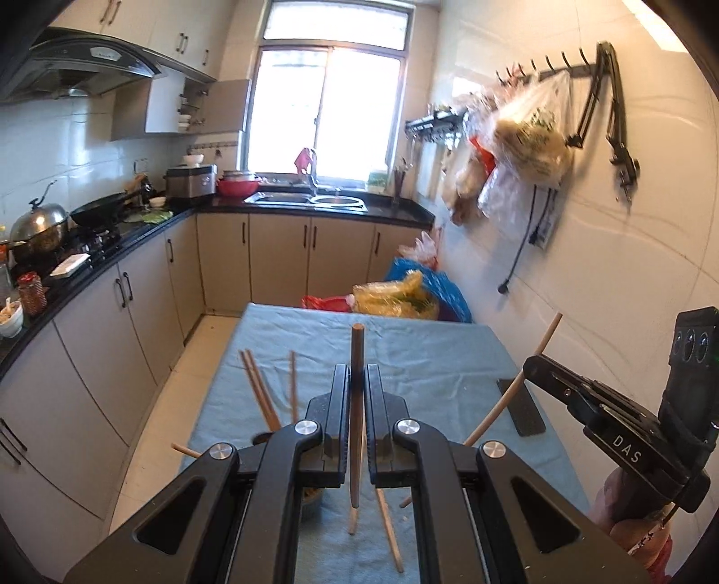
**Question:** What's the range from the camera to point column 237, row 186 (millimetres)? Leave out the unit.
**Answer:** 1581

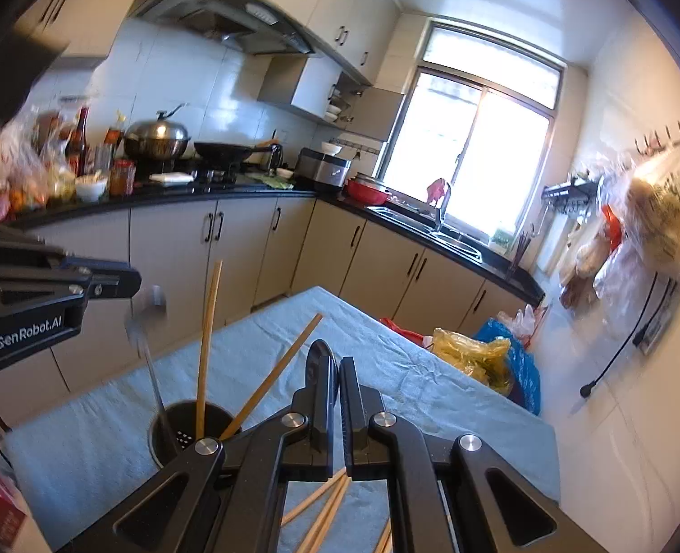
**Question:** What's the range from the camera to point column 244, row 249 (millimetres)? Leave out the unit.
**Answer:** 1311

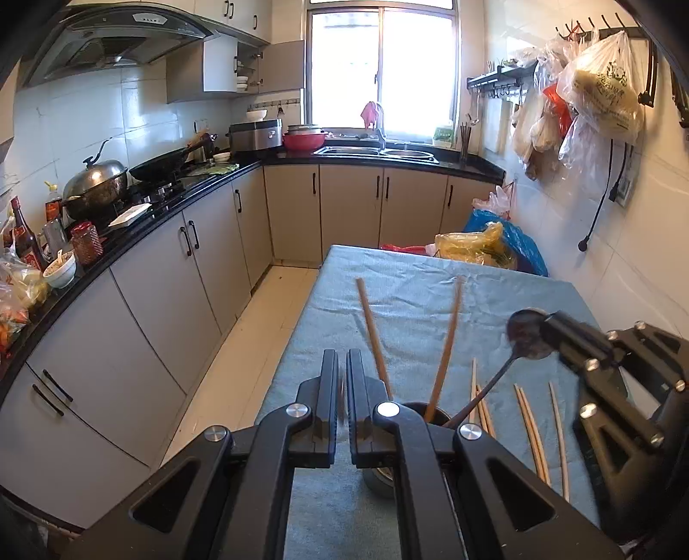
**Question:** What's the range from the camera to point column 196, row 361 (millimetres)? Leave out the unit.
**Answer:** 1036

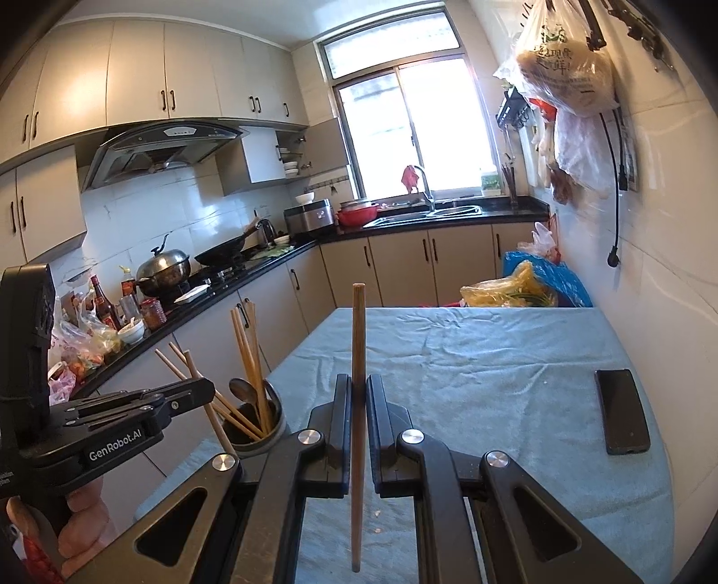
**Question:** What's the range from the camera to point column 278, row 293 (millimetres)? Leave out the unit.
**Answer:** 1445

